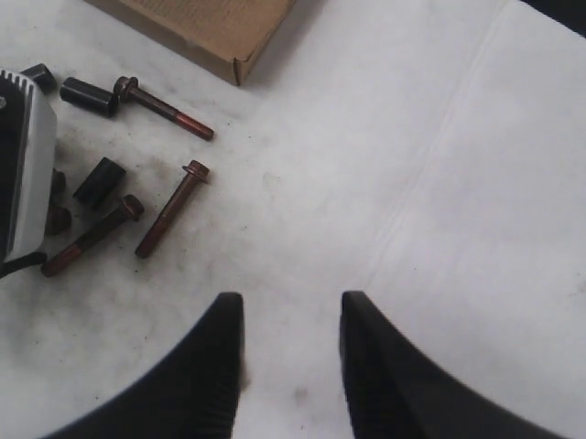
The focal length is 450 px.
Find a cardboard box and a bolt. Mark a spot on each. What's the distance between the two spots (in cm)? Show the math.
Cardboard box: pixel (221, 34), depth ≈ 34.2 cm
Bolt: pixel (196, 171), depth ≈ 30.6 cm
Gap in the image plane ≈ 10.7 cm
Depth gap = 34.2 − 30.6 = 3.6 cm
Total distance = √(gap in the image plane² + depth gap²) = √(10.7² + 3.6²) = 11.3 cm
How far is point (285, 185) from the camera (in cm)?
32.3
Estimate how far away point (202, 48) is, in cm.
29.9
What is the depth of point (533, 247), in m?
0.327
